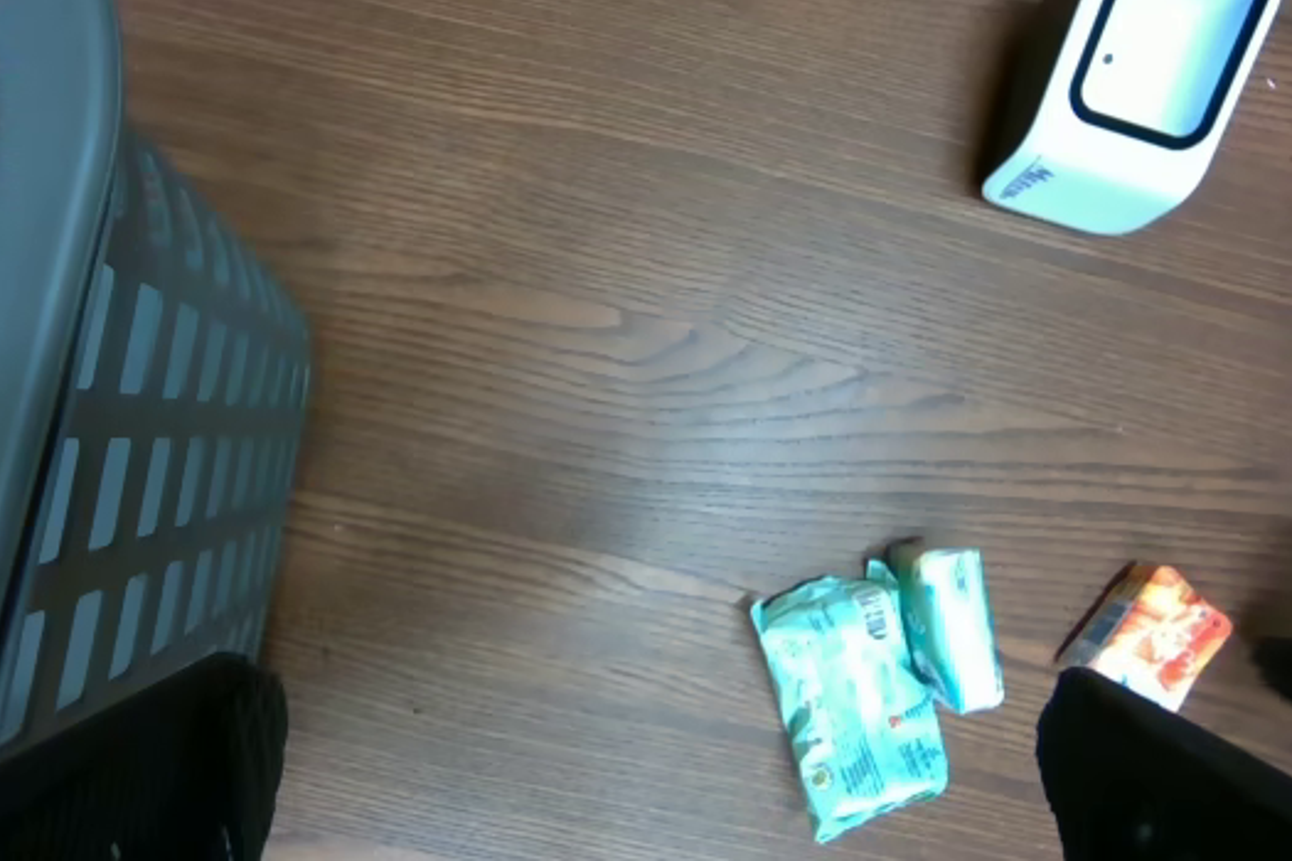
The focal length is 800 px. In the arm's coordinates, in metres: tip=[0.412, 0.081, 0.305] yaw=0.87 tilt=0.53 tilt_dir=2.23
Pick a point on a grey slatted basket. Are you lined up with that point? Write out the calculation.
Grey slatted basket: at (23, 439)
Where the gripper would land: (579, 523)
Offset right in the picture ≈ -0.100 m
Offset up in the picture ≈ 0.032 m
Picture right, in the arm's axes = (cos(yaw), sin(yaw)) = (cos(0.87), sin(0.87)) = (0.645, 0.764)
Picture up, in the arm's axes = (-sin(yaw), cos(yaw)) = (-0.764, 0.645)
Move = offset right · picture right + offset up · picture up = -0.100 · (0.645, 0.764) + 0.032 · (-0.764, 0.645) = (-0.089, -0.056) m
New position = tip + move = (0.412, 0.081) + (-0.089, -0.056) = (0.323, 0.025) m
Distance to move = √((-0.089)² + (-0.056)²) = 0.105 m
Lined up (within 0.02 m)? 0.105 ≥ 0.02, so no
